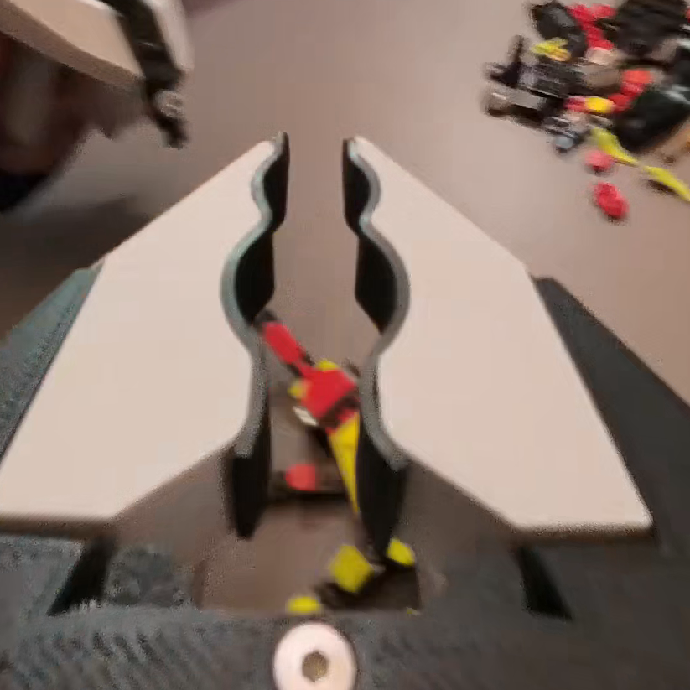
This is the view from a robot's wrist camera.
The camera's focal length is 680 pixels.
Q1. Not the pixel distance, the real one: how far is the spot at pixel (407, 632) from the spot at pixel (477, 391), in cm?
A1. 3.0

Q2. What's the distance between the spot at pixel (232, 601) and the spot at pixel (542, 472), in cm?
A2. 17.1

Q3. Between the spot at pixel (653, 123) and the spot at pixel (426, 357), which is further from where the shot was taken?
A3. spot at pixel (653, 123)

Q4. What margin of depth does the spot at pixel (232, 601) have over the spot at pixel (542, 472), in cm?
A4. 15.0

